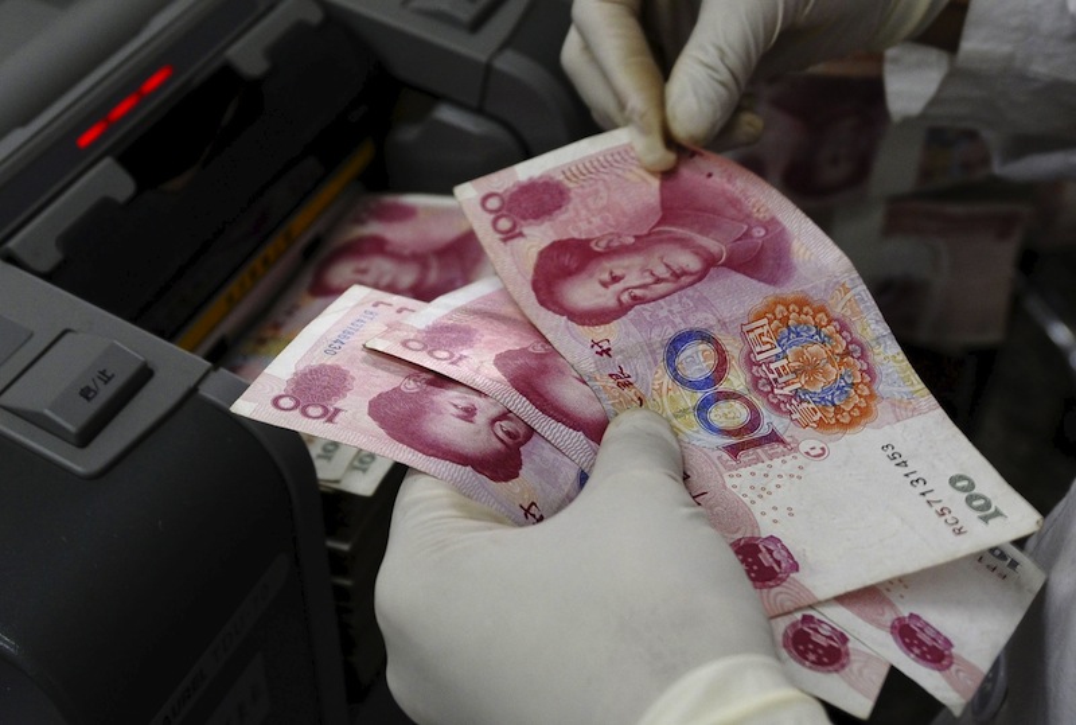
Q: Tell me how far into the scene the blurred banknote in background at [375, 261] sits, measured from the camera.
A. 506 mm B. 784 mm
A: A
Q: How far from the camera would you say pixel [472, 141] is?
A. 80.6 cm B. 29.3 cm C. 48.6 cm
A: C
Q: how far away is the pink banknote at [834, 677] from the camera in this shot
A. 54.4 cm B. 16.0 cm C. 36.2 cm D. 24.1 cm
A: C
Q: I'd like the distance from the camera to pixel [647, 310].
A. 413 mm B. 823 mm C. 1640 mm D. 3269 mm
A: A
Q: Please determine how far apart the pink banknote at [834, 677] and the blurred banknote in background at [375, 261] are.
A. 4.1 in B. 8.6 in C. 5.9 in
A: B
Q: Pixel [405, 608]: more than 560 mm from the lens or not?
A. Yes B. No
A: B
